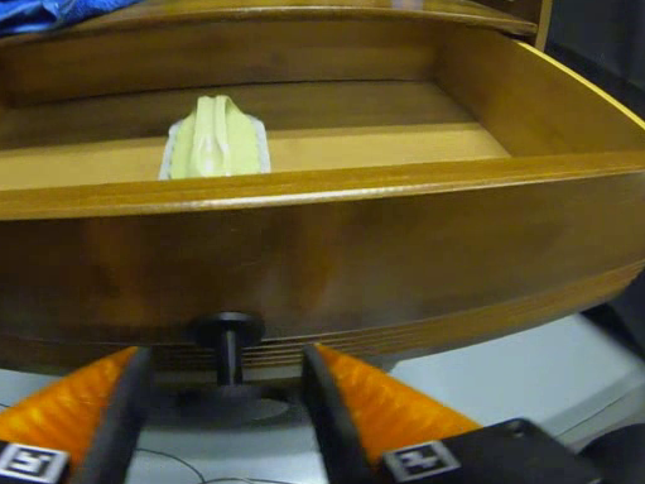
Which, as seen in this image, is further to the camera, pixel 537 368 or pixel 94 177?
pixel 537 368

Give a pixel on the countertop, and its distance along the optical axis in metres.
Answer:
(284, 6), 0.232 metres

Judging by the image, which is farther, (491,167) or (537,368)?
(537,368)

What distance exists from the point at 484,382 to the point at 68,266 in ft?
2.91

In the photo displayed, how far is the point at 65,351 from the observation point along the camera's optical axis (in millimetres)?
138

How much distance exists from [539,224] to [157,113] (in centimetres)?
32.8

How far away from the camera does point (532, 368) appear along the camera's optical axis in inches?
32.57

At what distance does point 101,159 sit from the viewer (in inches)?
11.03

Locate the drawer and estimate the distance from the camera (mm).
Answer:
(234,244), 114 mm

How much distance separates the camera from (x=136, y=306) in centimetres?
12.7

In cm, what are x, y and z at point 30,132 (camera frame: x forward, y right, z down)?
(30.0, -26.7, -11.2)

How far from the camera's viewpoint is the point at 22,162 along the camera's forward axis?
10.60 inches

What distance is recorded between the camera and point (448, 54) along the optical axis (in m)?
0.37

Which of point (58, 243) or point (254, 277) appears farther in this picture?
point (254, 277)

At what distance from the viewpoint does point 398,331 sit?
0.17 meters

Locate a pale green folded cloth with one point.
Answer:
[217,139]

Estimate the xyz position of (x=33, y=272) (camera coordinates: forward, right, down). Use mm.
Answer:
(107, -89, 14)

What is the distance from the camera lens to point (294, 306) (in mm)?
141

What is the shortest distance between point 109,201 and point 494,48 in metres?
0.34

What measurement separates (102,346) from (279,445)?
749 mm
